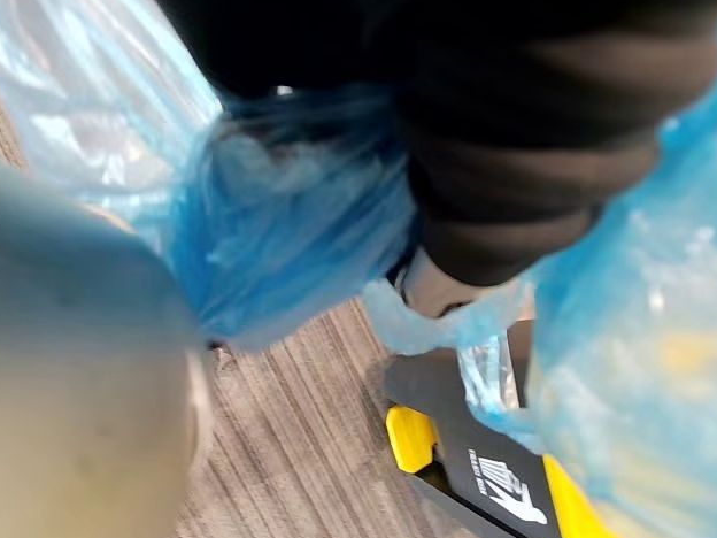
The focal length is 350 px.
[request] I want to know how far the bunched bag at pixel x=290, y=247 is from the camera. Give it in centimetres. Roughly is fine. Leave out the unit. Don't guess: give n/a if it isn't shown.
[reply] 9
